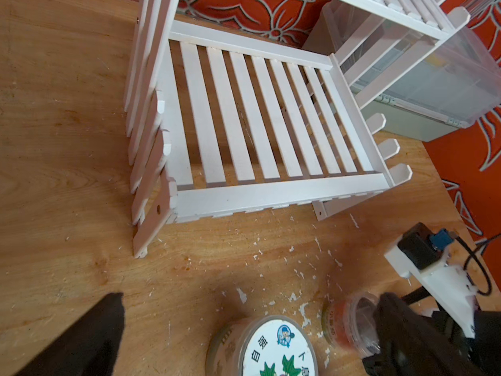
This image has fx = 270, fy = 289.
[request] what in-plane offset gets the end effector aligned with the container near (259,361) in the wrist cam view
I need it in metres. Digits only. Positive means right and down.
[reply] [+0.01, +0.17]
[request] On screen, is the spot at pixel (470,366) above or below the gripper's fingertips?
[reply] below
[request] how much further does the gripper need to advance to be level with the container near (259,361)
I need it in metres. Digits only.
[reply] 0.07
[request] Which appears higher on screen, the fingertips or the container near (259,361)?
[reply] the fingertips
